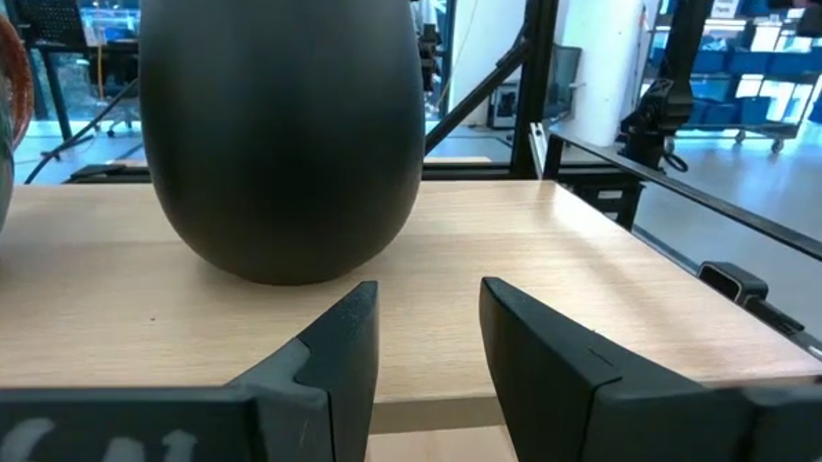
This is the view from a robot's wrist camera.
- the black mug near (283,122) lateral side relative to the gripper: left
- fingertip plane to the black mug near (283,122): 0.042 m
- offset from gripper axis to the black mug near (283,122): left: 0.042 m; up: 0.037 m
